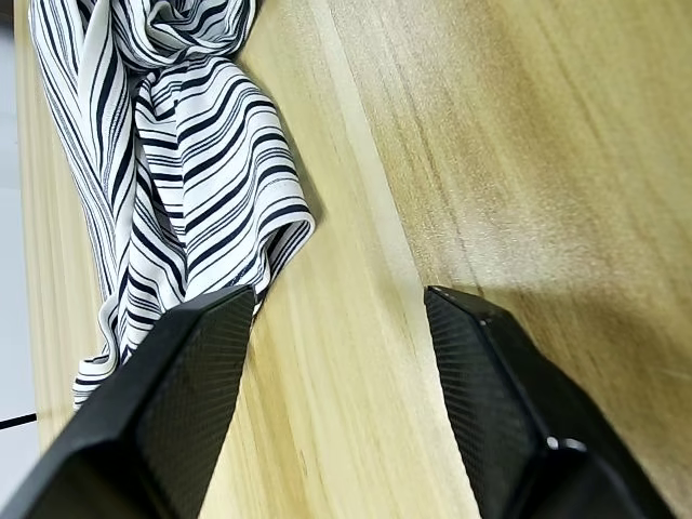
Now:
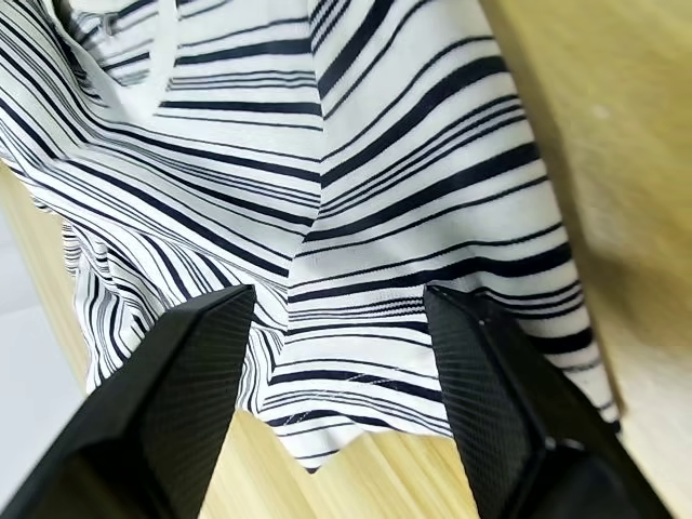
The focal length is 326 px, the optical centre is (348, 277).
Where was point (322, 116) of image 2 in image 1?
moved
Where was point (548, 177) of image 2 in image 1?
moved
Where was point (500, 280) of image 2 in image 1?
moved
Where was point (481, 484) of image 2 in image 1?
on the gripper
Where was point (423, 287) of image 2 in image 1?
moved
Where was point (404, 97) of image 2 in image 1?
moved
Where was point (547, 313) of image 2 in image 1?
moved
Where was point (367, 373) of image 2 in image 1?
out of view
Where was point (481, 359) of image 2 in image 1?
on the gripper
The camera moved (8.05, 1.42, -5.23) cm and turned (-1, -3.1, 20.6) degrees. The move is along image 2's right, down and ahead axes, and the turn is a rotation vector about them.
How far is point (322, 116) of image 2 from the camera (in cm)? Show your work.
Same point in image 1: it moved, so can't triangulate
Depth by eye ≈ 10.2 cm
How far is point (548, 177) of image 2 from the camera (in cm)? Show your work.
Same point in image 1: it moved, so can't triangulate
Depth by eye ≈ 7.5 cm
